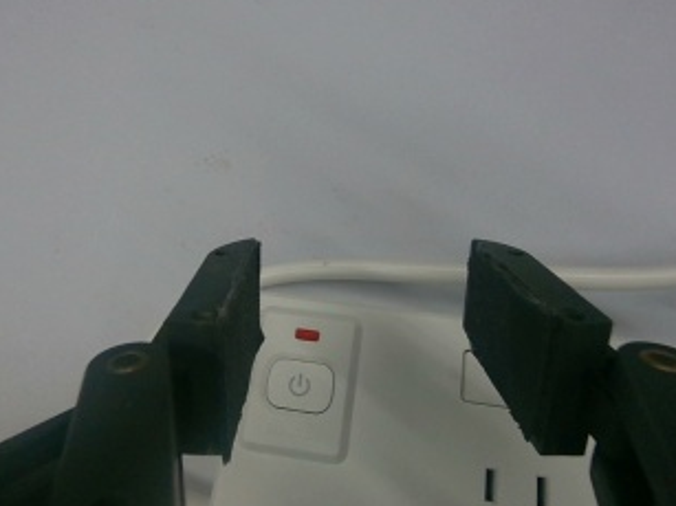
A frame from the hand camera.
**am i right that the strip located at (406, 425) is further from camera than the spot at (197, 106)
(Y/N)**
N

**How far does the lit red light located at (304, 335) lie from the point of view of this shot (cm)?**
12.9

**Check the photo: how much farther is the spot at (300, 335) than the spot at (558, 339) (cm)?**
5.6

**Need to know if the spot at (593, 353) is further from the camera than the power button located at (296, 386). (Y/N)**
N

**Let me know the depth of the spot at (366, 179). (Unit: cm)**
17.2

